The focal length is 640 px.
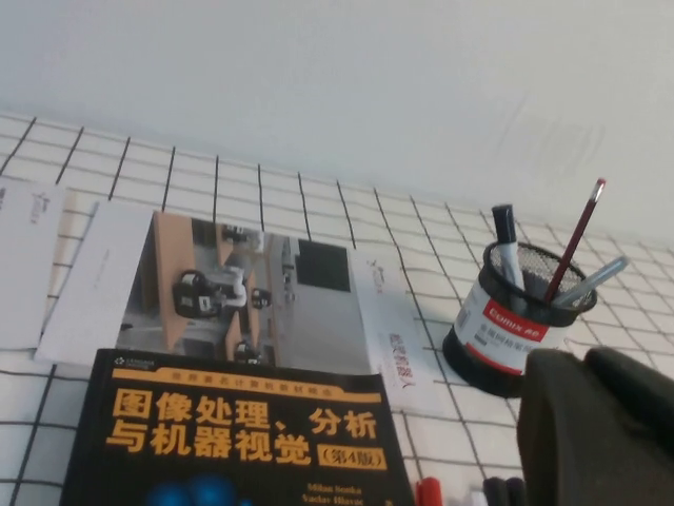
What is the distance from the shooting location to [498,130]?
2.288 ft

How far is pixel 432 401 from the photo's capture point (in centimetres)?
46.1

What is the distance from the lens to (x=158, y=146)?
0.657m

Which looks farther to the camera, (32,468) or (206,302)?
(206,302)

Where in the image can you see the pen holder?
(506, 322)

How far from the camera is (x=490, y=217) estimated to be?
2.467ft

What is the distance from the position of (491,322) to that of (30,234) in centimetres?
34.9

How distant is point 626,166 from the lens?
74.5 centimetres

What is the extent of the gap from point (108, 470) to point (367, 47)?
0.461 metres

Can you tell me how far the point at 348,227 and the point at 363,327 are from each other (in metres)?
0.153

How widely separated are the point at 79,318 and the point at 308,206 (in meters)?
0.276

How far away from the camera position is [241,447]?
34.4 cm

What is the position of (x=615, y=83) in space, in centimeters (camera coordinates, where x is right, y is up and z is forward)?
(30.1, 18.7, 67.9)

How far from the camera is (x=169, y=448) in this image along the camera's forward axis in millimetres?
331

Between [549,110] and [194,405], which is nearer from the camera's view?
[194,405]

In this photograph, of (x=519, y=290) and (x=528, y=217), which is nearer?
(x=519, y=290)

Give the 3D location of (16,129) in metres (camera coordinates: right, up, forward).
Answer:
(-0.293, 0.123, 0.601)

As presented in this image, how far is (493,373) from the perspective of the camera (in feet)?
1.562
